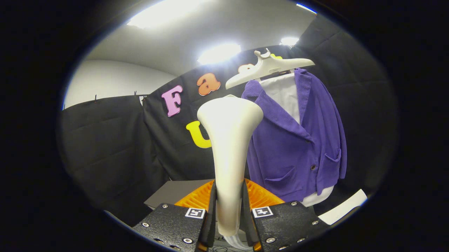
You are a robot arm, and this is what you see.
The estimated depth of the white shirt at (x=282, y=92) from the camera is 34cm.
Of the garment steamer at (x=229, y=140) and the purple jacket at (x=298, y=146), nearest the camera position is the garment steamer.
Of point (x=304, y=101) and point (x=199, y=127), nearest the camera position is point (x=304, y=101).
In this image, the depth of point (x=185, y=103) is roughly 101cm.
